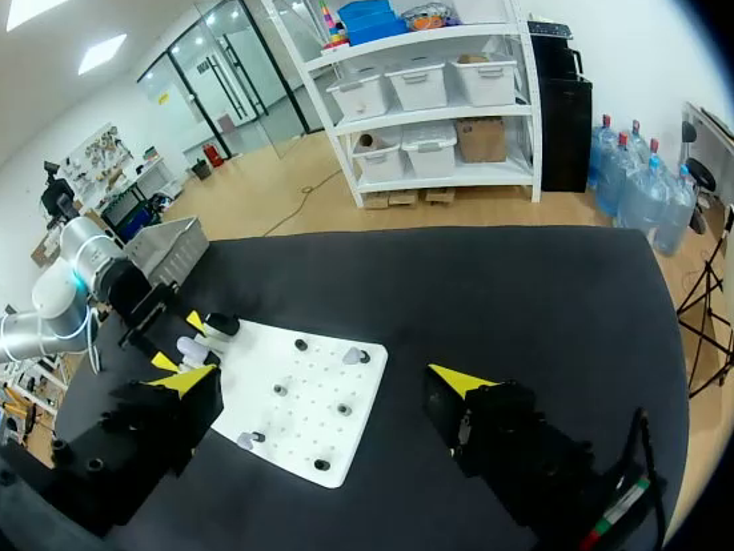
Q: distance camera the spot at pixel column 468, row 140
In m, please.
A: about 1.43 m
Q: i need the depth for the spot at pixel column 263, row 85
In m, please.
A: about 2.81 m
Q: The spot at pixel column 219, row 256 or the spot at pixel column 192, row 149: which one is farther away from the camera?
A: the spot at pixel column 192, row 149
Q: How far back from the lens is the spot at pixel column 344, row 92, in m?
A: about 1.26 m
